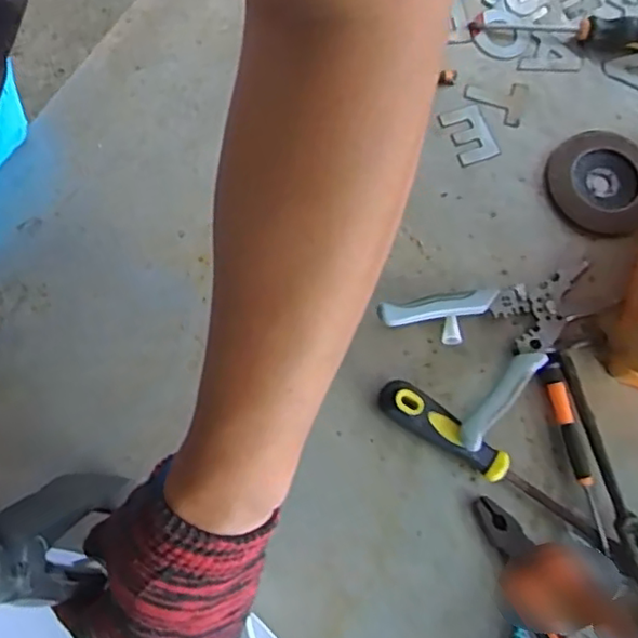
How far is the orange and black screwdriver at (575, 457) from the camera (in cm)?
52.0
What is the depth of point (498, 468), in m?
0.50
